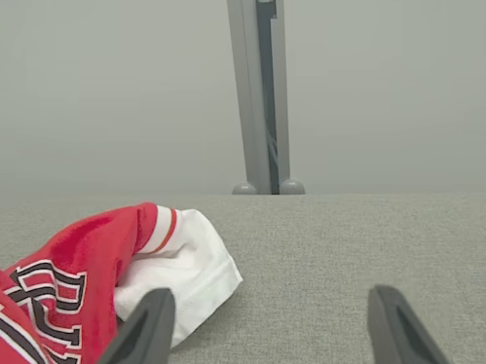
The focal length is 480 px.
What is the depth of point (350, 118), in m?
0.68
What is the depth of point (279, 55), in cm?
64.6
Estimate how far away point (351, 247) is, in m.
0.35
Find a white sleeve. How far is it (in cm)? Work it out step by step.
Pixel: (189, 267)
Endpoints: (138, 253), (225, 299)
Apparent size = √((225 − 138)² + (299 − 253)²) = 98 px
True size ≈ 5.8 cm
Depth = focal length × true size ÷ apparent size = 480 × 5.8 ÷ 98 = 28.4 cm
